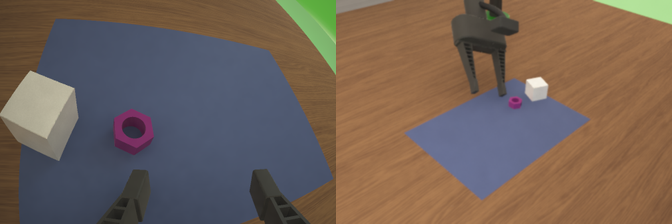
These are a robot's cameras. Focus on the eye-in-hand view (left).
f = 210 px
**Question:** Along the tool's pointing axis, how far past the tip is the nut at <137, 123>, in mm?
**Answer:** About 32 millimeters

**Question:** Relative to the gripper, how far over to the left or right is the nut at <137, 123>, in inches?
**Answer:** Left by 1.7 inches

